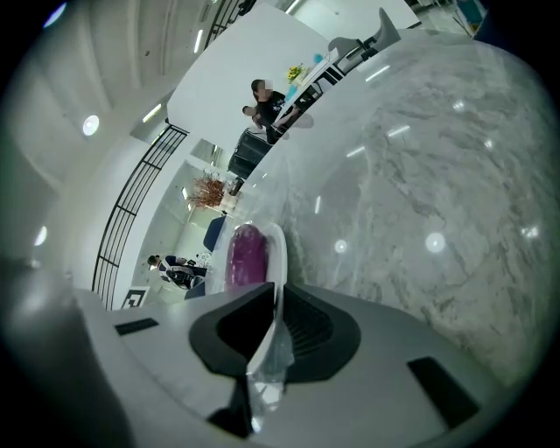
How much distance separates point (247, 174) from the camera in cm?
399.4

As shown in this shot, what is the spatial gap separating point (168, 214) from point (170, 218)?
28.4 centimetres

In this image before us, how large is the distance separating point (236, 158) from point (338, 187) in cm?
406.7

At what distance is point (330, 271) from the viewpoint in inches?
3.82

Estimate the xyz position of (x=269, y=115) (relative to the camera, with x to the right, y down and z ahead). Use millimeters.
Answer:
(-120, -1361, 1424)

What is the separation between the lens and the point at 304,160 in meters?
0.21

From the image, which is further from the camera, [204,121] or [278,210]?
[204,121]

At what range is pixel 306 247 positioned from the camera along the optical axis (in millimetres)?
131

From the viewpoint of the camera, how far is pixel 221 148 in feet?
13.24

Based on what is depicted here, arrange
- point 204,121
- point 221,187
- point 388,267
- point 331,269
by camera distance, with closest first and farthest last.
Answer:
point 388,267
point 331,269
point 221,187
point 204,121

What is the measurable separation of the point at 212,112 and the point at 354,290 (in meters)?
4.48

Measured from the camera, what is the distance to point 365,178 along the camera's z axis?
101mm

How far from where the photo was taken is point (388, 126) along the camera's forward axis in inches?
3.57

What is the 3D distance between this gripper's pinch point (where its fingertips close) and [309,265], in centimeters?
3.9

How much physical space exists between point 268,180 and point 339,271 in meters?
0.31

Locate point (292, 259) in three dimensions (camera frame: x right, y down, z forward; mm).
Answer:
(16, 42, 143)

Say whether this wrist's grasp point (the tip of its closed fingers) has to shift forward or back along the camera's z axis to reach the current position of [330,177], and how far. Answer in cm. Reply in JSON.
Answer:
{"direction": "forward", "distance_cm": 3.5}

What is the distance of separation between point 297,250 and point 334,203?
6.2 cm

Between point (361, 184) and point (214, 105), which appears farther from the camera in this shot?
point (214, 105)

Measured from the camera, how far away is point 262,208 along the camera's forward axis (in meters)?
0.29

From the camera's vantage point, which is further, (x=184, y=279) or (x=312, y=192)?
(x=184, y=279)

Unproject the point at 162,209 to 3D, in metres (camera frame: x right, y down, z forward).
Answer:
(-3.720, -0.381, 3.434)

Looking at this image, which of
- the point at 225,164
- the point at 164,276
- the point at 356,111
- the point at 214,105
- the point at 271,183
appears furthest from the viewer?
the point at 225,164

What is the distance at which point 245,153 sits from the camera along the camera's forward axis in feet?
10.66

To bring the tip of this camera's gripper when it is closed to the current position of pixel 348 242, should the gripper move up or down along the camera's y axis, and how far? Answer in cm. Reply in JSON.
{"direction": "up", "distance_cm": 3.7}

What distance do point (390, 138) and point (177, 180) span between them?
5.13m

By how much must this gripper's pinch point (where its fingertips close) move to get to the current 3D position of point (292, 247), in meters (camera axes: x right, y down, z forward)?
(0.023, -0.023, 0.043)
